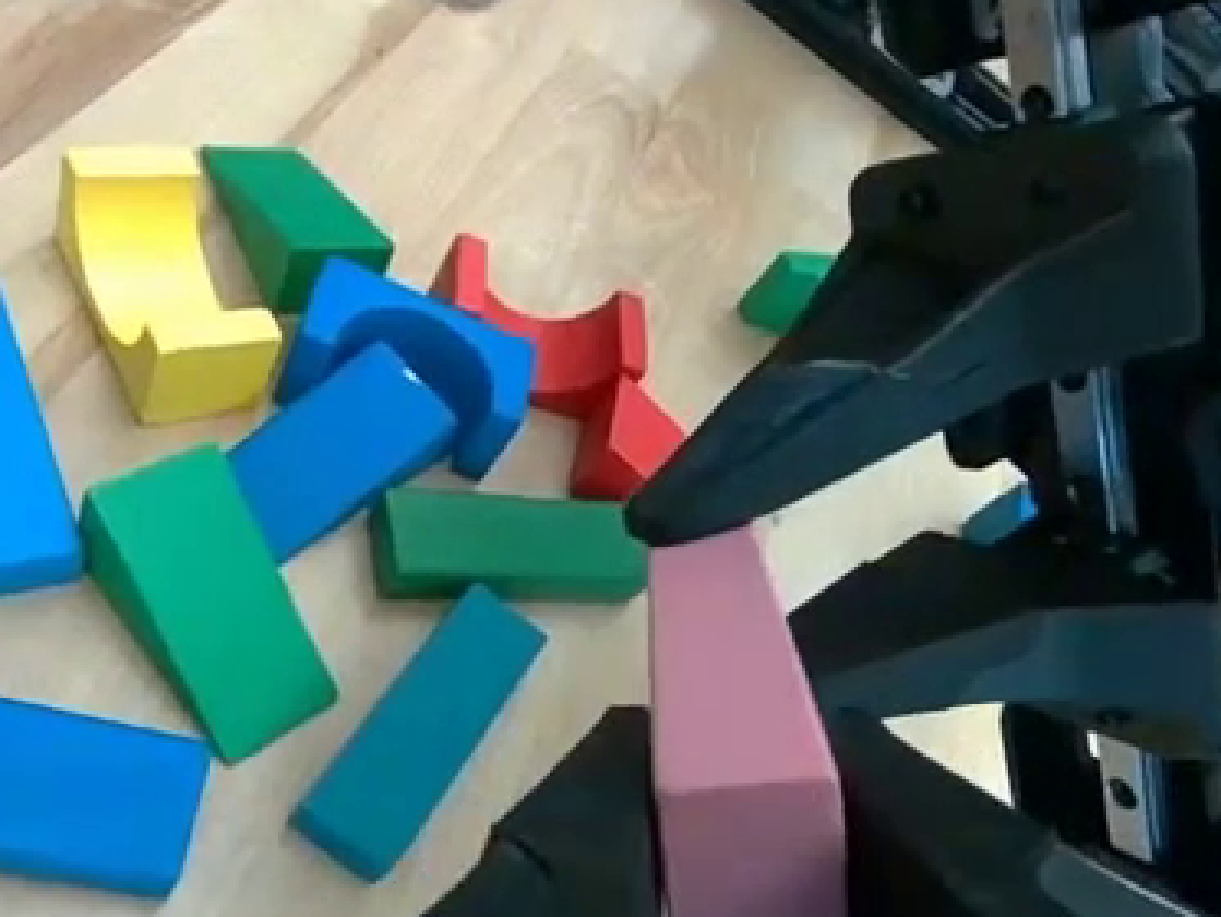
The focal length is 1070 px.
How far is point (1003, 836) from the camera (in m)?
0.076
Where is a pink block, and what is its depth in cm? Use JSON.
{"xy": [741, 754], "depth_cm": 8.5}
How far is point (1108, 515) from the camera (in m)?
0.176
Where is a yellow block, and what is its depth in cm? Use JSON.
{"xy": [194, 352], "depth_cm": 23.7}
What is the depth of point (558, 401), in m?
0.316
